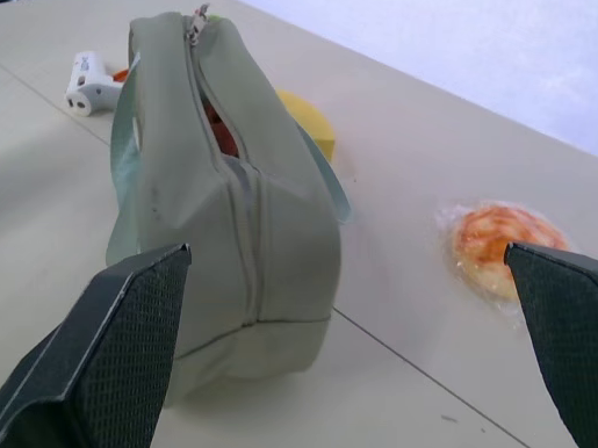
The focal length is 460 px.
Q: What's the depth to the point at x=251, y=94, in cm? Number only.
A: 25.7
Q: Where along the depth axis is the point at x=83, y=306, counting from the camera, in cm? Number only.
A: 6.8
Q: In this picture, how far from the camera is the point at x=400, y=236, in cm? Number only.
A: 40.5
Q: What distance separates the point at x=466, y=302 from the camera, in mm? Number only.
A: 358
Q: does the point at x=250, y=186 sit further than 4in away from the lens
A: yes
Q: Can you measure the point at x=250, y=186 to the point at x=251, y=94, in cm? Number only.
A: 7.6
